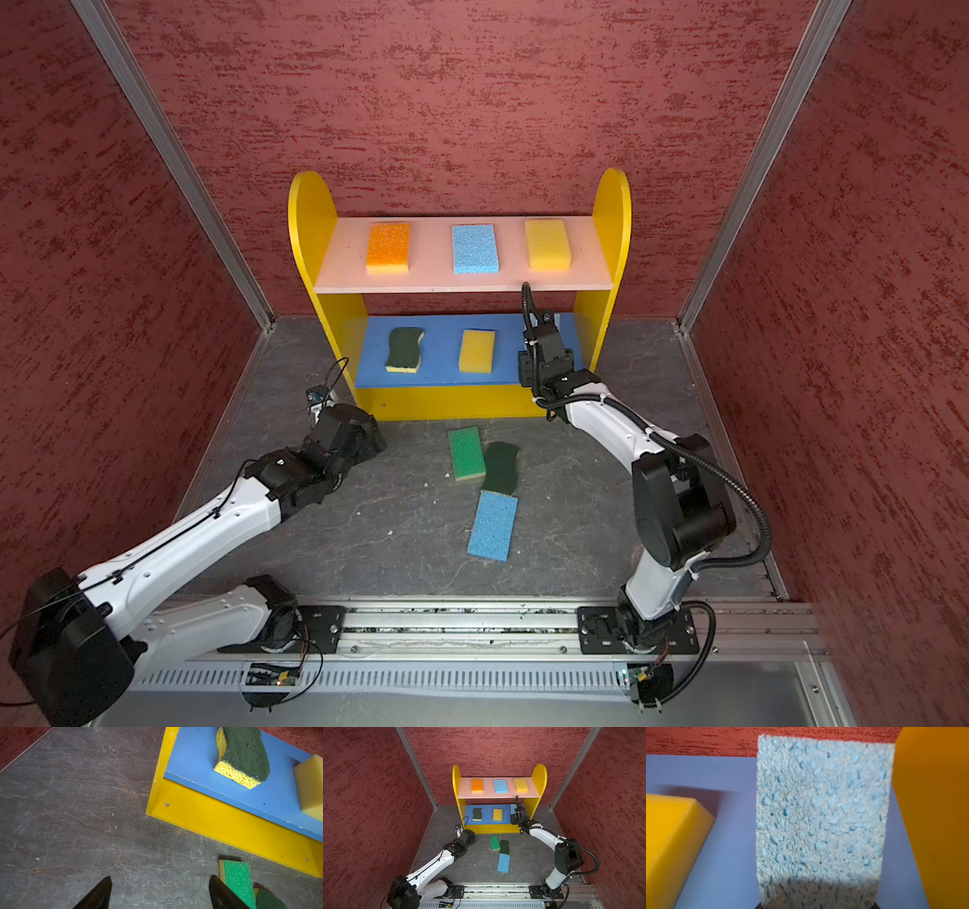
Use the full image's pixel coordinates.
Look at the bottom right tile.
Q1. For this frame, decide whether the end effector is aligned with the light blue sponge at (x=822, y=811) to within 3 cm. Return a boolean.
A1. false

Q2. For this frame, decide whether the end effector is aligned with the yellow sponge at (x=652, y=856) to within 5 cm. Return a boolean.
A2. false

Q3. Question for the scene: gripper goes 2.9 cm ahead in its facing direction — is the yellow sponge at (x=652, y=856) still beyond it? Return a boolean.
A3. false

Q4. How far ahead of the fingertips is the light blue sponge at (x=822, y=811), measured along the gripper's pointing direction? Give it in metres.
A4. about 0.006 m

